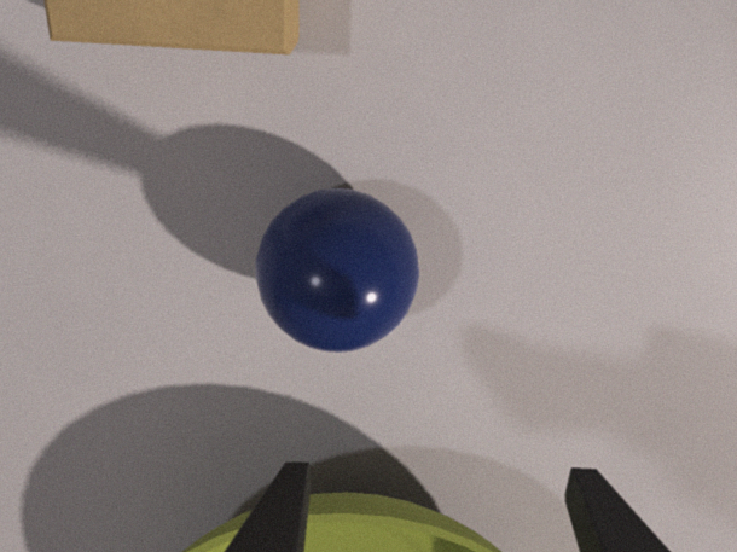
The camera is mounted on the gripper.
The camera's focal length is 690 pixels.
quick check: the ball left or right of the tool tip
left
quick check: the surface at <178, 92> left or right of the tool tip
left
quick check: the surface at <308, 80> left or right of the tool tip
left
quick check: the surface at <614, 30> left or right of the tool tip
right
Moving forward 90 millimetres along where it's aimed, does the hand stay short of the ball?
no
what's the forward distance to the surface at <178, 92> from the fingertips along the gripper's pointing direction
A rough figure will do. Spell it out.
seventy-nine millimetres
